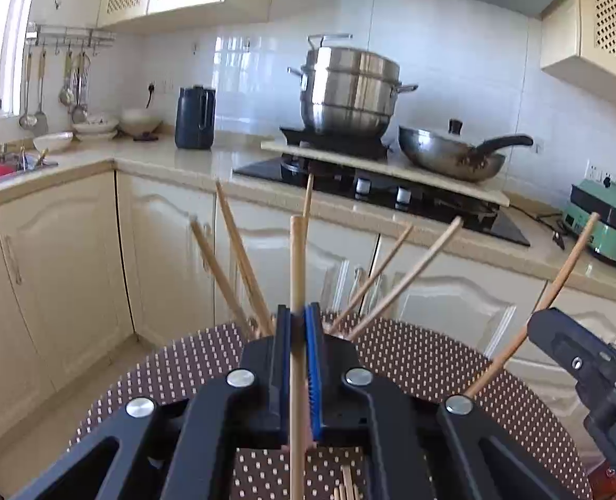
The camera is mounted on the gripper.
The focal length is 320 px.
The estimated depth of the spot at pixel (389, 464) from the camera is 5 cm.
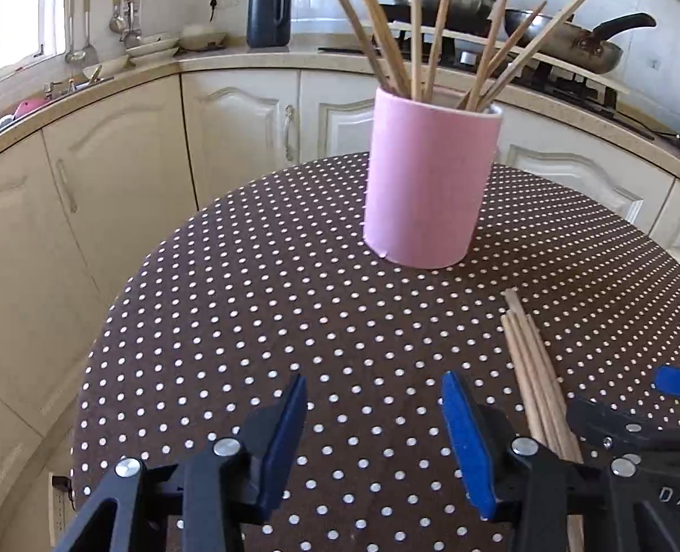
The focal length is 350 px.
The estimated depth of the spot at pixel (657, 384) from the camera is 15 cm.
